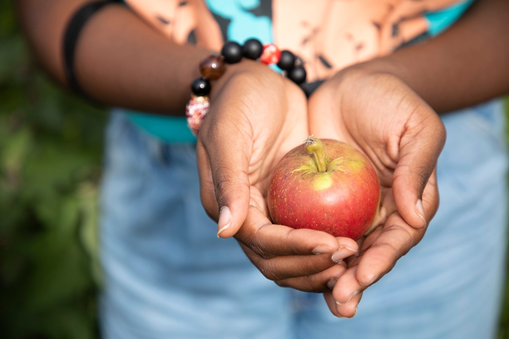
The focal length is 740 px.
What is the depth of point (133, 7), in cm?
55.5
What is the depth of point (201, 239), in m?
0.56
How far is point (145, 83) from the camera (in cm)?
52.6
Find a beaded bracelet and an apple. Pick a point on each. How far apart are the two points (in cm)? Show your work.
Beaded bracelet: at (234, 57), depth ≈ 47.8 cm
Apple: at (325, 188), depth ≈ 43.6 cm
Gap across the image ≈ 10.0 cm
Depth gap = 47.8 − 43.6 = 4.2 cm
Distance = √(gap across the image² + depth gap²) = √(10.0² + 4.2²) = 10.8 cm
